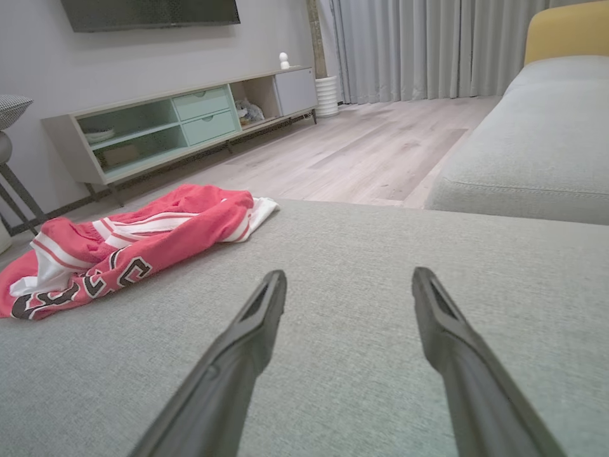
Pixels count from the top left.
From where this photo was taken, how far away is the garment at <122, 247>? Answer: Roughly 0.340 m
Is point <407, 140> more in the foreground than point <157, 174>? (Y/N) Answer: Y
Relative to point <233, 396>, how far back does point <144, 60> sit? Answer: Roughly 2.164 m
